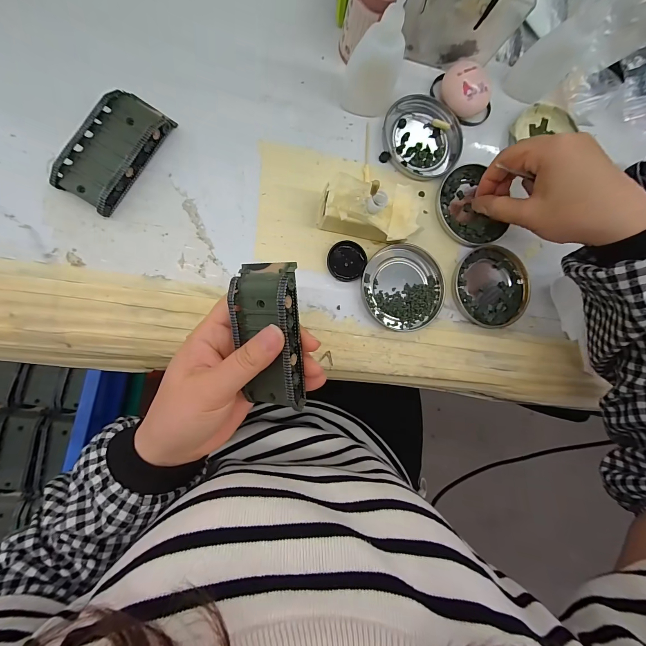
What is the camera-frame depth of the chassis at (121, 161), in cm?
23.8
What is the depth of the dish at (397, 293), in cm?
28.0
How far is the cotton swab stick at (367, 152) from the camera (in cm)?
28.3
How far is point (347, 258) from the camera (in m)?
0.27
